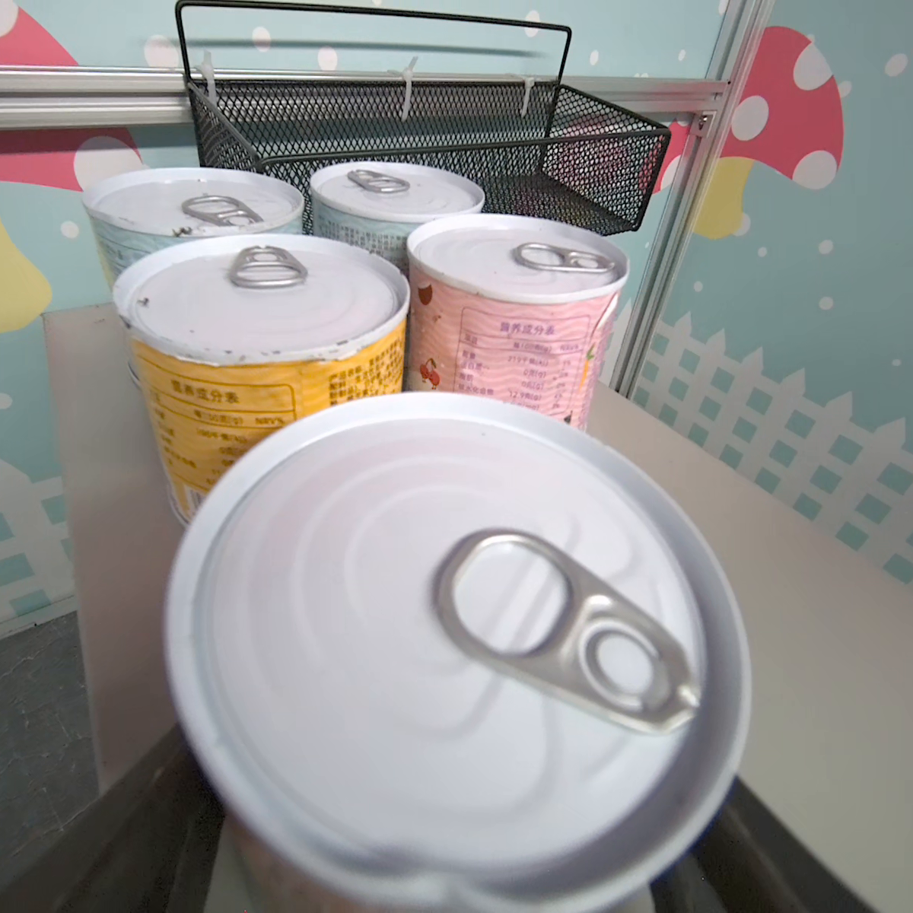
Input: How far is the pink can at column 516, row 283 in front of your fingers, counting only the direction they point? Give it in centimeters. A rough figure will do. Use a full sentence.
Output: The along-axis distance from the fingertips to the pink can at column 516, row 283 works out to 10 centimeters.
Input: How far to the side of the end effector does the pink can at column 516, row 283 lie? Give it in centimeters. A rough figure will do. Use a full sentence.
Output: The lateral shift required before the jaws line up with the pink can at column 516, row 283 is 3 centimeters to the right.
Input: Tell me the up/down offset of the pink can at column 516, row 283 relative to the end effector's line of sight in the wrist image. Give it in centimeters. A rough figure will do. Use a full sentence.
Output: The up/down offset of the pink can at column 516, row 283 from the tool axis, in the end effector's frame, is 6 centimeters up.
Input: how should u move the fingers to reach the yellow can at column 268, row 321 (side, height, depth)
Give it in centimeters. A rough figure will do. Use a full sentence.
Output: My fingers reach the yellow can at column 268, row 321 once I move 4 centimeters to the left, 6 centimeters up and 6 centimeters forward.
